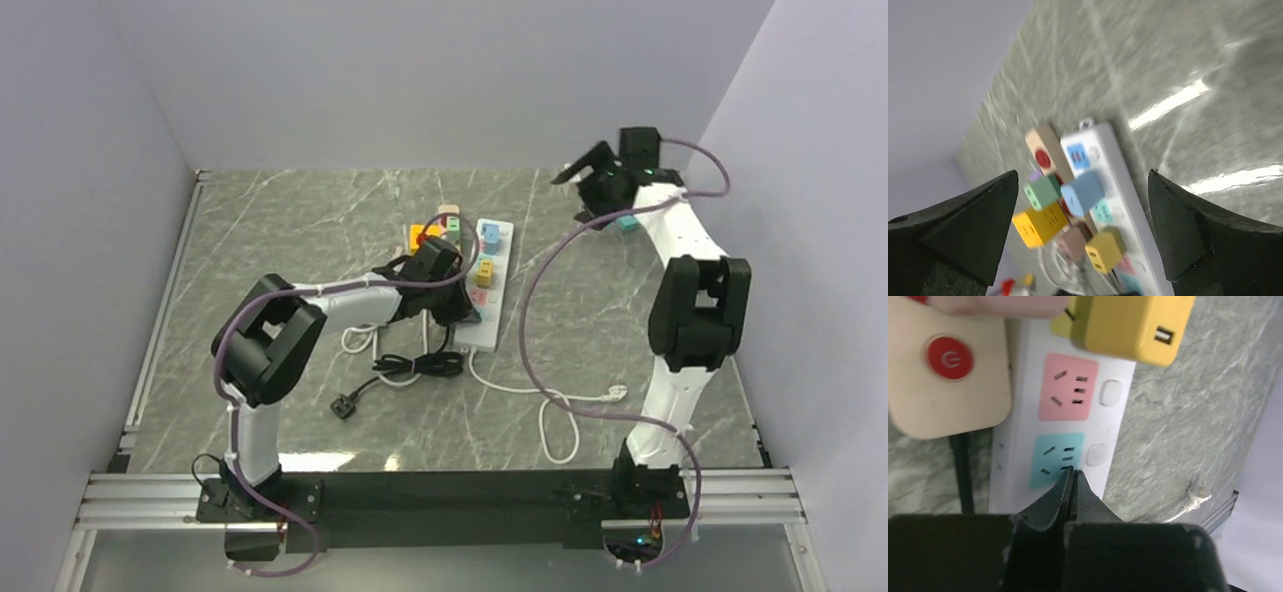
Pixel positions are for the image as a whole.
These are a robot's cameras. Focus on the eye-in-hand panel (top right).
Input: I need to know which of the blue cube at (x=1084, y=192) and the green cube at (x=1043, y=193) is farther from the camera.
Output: the green cube
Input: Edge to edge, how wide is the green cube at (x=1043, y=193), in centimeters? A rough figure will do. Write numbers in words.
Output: five centimetres
